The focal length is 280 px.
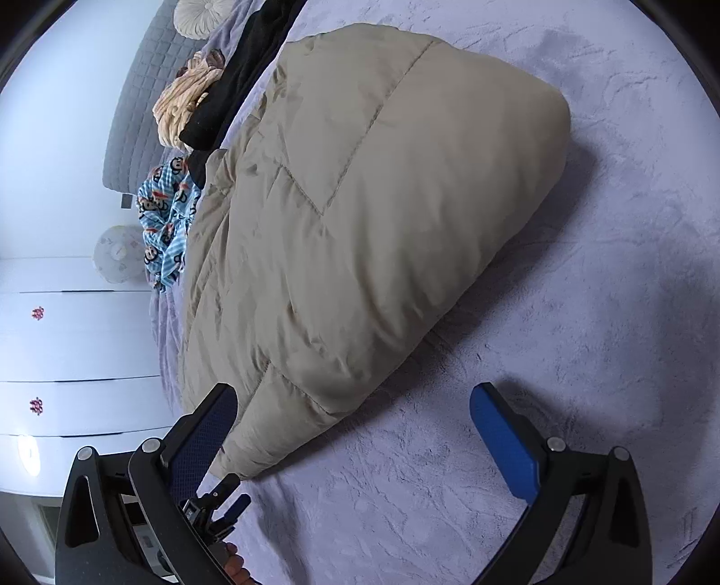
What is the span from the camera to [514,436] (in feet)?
0.23

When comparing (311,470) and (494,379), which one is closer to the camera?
(494,379)

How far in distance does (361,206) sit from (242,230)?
112 mm

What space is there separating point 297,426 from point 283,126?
0.584ft

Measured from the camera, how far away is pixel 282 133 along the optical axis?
131mm

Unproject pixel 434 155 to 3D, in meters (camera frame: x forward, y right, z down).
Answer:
(0.072, 0.025, -0.045)

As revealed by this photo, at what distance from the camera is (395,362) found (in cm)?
11.6

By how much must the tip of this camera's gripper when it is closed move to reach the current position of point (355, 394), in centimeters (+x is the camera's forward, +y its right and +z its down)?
(0.0, 0.0, 0.6)

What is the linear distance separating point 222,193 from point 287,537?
1.457 feet

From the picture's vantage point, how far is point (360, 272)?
0.10m

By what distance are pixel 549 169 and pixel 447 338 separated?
0.323ft

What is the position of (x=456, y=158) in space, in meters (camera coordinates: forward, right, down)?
(0.069, 0.030, -0.043)

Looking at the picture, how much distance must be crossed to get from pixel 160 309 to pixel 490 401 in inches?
44.12

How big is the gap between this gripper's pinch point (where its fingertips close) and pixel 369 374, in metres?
0.02

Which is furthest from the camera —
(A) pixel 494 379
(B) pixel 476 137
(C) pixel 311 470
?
(C) pixel 311 470

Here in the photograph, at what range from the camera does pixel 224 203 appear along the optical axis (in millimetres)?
254

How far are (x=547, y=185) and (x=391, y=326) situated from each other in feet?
0.25

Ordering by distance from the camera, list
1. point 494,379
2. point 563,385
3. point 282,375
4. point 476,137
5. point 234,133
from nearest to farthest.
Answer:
point 476,137 → point 563,385 → point 494,379 → point 282,375 → point 234,133

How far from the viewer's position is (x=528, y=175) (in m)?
0.06

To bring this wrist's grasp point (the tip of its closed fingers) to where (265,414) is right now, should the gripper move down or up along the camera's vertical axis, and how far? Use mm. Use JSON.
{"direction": "down", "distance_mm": 32}

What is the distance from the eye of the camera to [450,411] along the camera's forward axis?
13.6 centimetres

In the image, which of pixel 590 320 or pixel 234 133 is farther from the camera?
pixel 234 133

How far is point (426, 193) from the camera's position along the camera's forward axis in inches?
3.02

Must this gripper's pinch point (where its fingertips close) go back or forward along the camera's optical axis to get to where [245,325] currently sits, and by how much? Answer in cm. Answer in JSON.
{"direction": "forward", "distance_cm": 2.8}

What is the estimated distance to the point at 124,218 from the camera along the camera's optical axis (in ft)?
5.07

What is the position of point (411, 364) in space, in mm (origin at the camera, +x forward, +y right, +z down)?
(158, 35, 34)

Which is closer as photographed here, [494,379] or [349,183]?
[349,183]
